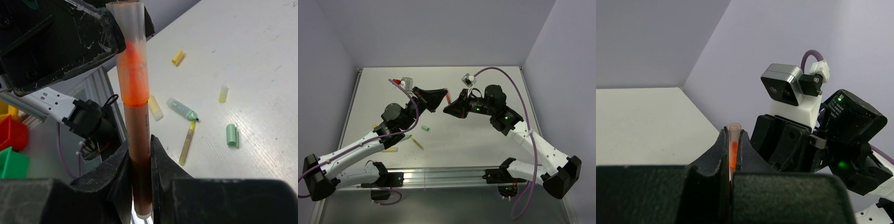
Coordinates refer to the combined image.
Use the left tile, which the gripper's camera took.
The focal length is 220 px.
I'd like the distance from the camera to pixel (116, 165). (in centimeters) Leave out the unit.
9.2
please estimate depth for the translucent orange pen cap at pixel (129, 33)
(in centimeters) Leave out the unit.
7.6
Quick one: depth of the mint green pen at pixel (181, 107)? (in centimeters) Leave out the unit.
51.9
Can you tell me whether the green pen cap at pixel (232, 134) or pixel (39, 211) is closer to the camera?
pixel (39, 211)
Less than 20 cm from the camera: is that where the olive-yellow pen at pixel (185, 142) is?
No
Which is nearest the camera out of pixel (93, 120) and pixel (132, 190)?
pixel (132, 190)
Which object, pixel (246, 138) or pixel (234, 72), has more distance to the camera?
pixel (234, 72)
